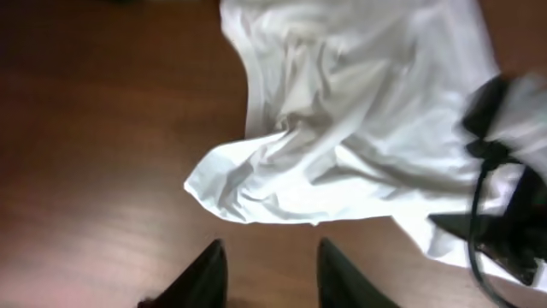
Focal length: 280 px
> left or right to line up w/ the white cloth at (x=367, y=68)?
Right.
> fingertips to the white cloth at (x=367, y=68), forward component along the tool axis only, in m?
0.282 metres.
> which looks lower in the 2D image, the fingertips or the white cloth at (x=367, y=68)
The fingertips.
